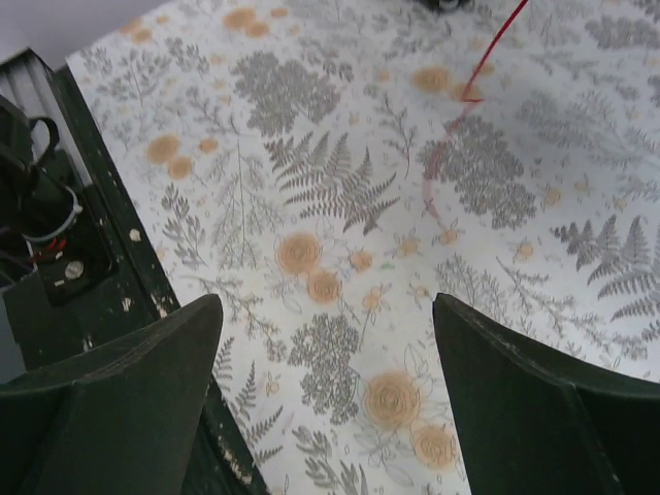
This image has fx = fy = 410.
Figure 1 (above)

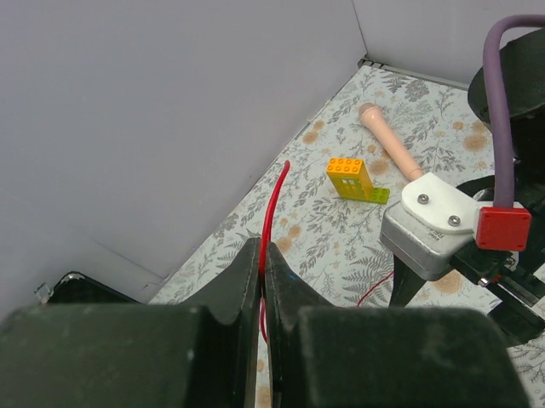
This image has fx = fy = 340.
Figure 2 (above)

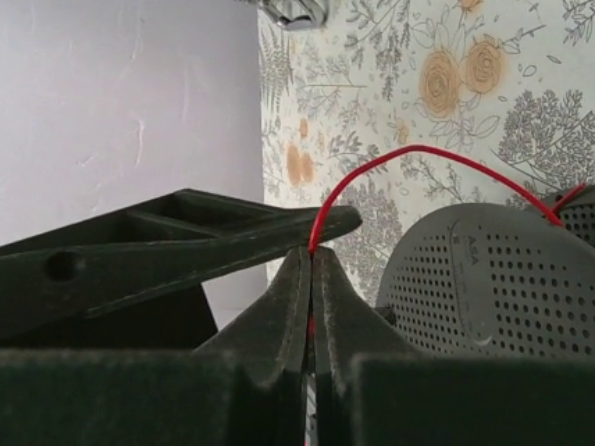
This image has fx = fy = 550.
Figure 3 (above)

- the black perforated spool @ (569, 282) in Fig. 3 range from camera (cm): 15
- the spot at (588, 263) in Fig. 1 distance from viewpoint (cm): 32
